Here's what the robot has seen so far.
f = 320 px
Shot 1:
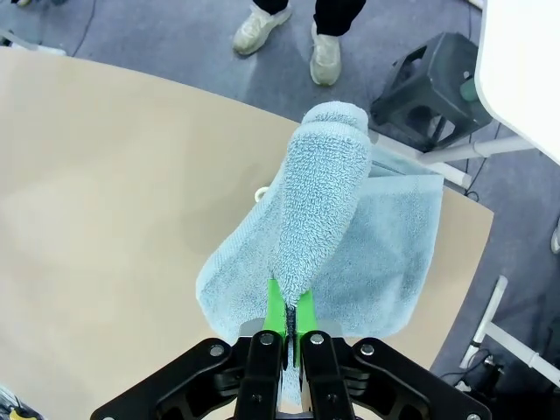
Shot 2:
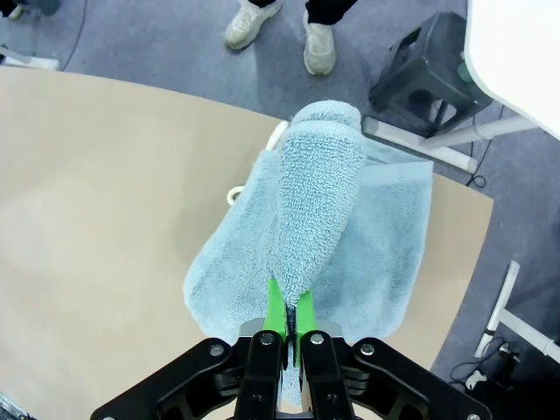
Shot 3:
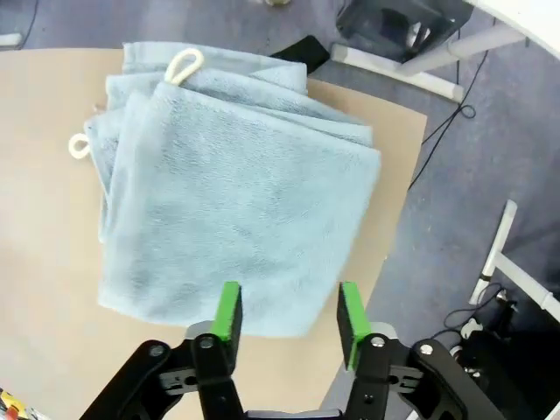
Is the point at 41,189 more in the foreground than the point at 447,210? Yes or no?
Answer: Yes.
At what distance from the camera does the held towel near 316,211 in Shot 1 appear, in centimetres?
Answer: 13.6 centimetres.
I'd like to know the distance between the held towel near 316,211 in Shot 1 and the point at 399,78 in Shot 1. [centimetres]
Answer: 117.9 centimetres.
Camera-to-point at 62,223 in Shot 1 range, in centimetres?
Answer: 34.5 centimetres.
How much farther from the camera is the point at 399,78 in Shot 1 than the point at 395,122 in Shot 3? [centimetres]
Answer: 85.2 centimetres.
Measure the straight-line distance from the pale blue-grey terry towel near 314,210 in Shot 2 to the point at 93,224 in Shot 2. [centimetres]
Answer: 30.7 centimetres.
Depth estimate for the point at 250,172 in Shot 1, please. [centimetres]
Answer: 34.6 centimetres.
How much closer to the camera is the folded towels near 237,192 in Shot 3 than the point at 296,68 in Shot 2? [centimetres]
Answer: 93.1 centimetres.
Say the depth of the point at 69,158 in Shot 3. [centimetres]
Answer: 25.2 centimetres.
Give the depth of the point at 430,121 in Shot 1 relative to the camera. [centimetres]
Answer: 120.5 centimetres.
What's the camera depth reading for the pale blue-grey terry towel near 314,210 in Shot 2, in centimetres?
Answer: 14.0 centimetres.
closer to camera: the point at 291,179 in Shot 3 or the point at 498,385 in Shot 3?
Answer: The point at 291,179 in Shot 3.
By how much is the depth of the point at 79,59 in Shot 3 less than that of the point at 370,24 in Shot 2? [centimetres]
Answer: 90.0 centimetres.
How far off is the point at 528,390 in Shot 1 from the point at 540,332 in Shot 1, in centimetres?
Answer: 42.2 centimetres.
